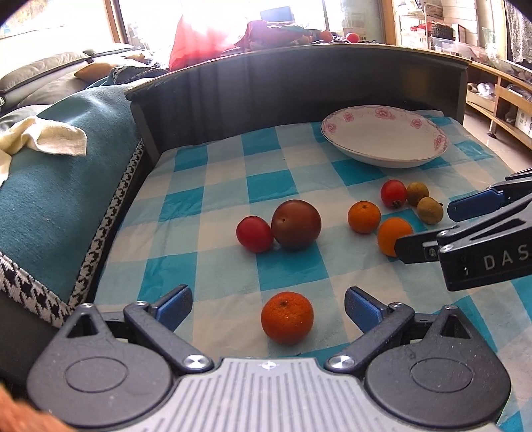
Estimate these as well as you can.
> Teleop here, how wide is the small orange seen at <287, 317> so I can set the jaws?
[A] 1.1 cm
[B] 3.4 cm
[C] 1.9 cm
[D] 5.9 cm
[B] 3.4 cm
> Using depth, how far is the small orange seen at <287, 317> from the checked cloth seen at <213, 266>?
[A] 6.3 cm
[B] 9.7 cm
[B] 9.7 cm
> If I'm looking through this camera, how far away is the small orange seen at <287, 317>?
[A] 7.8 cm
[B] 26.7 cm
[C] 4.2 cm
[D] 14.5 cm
[D] 14.5 cm
